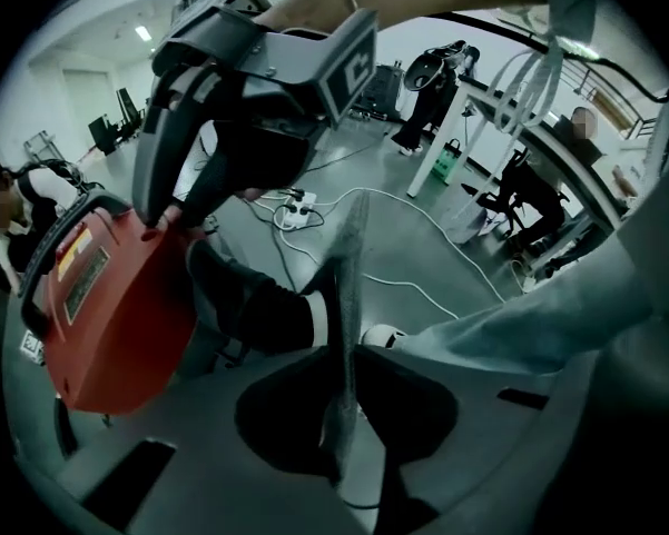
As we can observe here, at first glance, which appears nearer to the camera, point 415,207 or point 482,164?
point 415,207

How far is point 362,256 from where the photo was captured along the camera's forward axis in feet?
2.31

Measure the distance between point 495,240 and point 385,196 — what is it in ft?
3.24

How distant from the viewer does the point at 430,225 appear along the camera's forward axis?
2.963 ft

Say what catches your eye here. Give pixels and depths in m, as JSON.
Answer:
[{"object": "white power strip", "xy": [287, 212], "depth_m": 0.734}]

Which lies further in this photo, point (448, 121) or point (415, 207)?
point (415, 207)

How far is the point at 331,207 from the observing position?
32.30 inches

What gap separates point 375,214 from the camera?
858 millimetres

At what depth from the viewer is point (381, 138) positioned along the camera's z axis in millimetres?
1667

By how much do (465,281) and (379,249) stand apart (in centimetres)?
50.4

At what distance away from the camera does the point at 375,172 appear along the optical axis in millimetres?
1116

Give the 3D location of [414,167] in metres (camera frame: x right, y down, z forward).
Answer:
(0.746, -0.939, 1.337)

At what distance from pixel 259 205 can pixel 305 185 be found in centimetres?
29.6

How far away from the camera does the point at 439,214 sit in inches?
38.85

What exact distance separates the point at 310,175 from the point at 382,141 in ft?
4.17

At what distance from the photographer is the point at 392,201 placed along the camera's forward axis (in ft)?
3.10

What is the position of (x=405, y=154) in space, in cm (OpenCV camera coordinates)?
(73.9, -118.9, 146.9)

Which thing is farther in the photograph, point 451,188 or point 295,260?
point 451,188
